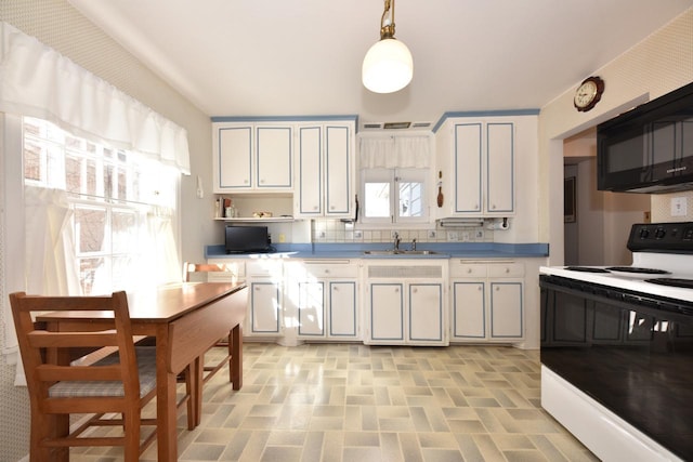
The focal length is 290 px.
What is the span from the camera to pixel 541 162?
9.36 ft

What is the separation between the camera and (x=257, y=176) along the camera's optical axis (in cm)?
309

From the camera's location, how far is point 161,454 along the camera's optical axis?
124cm

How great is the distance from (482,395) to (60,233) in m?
2.68

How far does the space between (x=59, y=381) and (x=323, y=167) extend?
97.2 inches

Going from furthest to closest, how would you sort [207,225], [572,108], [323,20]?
[207,225] → [572,108] → [323,20]

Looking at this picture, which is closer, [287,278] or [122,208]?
[122,208]

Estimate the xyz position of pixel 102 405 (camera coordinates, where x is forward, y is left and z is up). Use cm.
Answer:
(115, 97, -70)

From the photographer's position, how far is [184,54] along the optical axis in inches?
78.5

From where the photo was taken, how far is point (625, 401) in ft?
4.08

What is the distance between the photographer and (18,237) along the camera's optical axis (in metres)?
1.30

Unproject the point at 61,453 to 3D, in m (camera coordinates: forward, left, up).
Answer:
(1.27, 1.26, -0.99)

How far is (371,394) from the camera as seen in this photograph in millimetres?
2020

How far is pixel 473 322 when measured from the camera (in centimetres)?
283

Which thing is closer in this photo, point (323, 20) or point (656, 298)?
point (656, 298)

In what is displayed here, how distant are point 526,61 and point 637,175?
3.75ft

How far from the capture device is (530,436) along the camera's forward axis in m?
1.59

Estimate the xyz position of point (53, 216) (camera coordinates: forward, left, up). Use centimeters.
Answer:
(141, 143, 7)

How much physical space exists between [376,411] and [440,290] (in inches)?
53.1

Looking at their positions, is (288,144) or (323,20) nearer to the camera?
(323,20)

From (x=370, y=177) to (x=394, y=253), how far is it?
3.31ft

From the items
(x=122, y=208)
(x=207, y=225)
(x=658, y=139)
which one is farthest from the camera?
(x=207, y=225)

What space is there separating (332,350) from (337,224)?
1.39 meters
